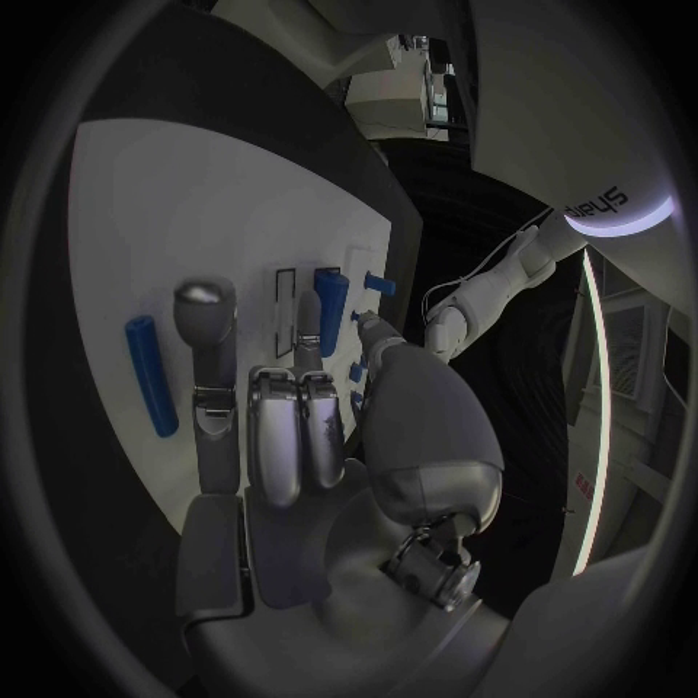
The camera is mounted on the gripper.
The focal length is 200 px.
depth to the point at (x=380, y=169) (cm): 23.8
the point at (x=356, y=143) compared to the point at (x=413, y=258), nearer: point at (x=356, y=143)
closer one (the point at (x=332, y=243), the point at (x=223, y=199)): point at (x=223, y=199)
